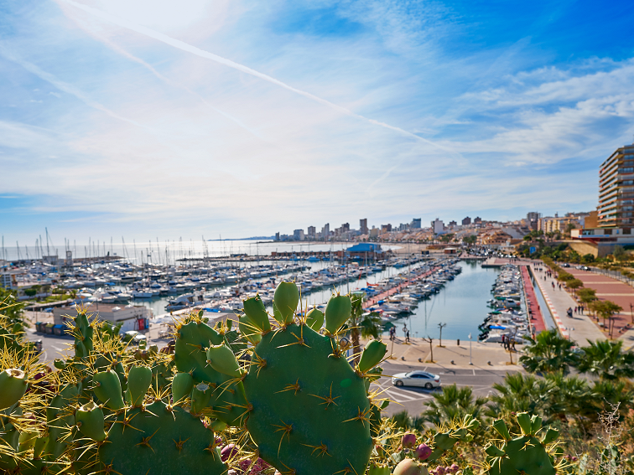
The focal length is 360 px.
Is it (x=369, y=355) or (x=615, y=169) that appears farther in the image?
(x=615, y=169)

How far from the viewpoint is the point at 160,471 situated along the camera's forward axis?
5.77 feet

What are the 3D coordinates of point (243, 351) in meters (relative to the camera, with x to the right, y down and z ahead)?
(-0.38, 0.59, 1.87)

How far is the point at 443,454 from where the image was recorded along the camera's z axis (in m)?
3.22

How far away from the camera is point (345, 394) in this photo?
1.72 metres

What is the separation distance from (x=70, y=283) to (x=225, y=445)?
224 feet

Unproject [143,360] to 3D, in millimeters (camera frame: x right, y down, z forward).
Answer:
(-1226, 877, 2574)

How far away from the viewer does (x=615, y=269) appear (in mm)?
48621

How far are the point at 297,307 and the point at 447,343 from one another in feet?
85.4

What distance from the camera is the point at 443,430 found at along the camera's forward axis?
2.69 meters

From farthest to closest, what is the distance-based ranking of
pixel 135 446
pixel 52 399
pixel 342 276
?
pixel 342 276
pixel 52 399
pixel 135 446

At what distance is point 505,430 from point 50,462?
2.74 metres

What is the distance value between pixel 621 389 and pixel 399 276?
159ft

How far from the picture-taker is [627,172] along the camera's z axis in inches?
2728

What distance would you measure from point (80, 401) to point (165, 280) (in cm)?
6563

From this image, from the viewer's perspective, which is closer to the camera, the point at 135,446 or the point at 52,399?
the point at 135,446

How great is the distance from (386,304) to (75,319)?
123ft

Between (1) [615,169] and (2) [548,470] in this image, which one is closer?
(2) [548,470]

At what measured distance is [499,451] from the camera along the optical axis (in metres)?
2.49

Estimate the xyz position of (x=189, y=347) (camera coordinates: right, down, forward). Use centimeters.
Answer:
(-81, 70, 230)

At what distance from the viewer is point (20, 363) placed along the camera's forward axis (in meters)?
1.83

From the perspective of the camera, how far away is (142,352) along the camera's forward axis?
305cm

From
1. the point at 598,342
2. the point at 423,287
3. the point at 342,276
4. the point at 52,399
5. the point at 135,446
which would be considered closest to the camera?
the point at 135,446
